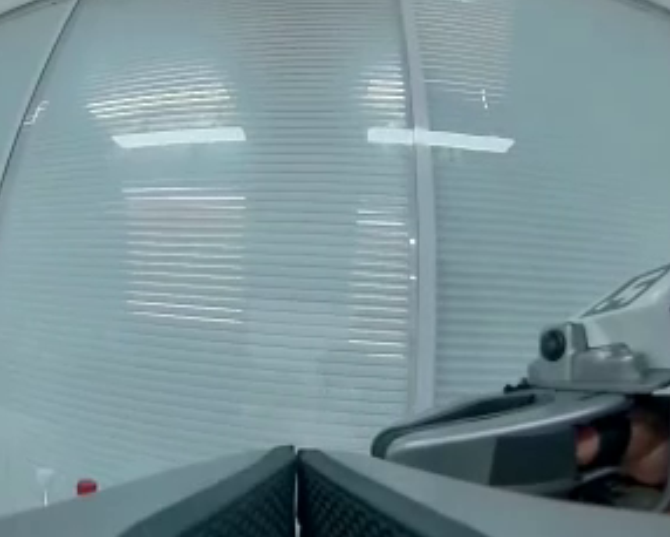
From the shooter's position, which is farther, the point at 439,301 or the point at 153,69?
the point at 153,69

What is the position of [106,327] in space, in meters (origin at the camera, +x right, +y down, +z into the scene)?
(-0.487, 0.126, 0.658)

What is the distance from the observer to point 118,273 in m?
0.686

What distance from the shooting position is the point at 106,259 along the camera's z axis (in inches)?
27.23

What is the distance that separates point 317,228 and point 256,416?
390 millimetres

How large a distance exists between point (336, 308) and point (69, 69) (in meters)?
1.074

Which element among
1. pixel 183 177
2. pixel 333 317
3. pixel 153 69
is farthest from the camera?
pixel 153 69

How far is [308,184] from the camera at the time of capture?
2.418ft

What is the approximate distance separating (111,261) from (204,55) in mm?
597

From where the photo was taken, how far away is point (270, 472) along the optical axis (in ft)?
0.292

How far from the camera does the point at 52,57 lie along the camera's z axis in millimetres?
831

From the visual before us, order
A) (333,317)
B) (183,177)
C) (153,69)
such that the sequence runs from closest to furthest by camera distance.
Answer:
(333,317)
(183,177)
(153,69)

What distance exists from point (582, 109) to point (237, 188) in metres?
0.882

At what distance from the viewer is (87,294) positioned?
67.3 centimetres

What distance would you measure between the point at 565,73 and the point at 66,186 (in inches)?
52.56

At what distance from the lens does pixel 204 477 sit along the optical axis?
3.13 inches

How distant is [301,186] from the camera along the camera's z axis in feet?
2.413

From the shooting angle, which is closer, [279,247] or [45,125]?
[279,247]

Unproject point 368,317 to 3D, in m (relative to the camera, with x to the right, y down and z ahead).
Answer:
(0.066, 0.094, 0.675)

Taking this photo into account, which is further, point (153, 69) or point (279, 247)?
point (153, 69)

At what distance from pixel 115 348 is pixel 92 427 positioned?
0.185m

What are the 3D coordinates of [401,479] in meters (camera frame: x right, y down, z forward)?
(0.018, 0.053, 0.081)

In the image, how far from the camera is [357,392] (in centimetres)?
64.2
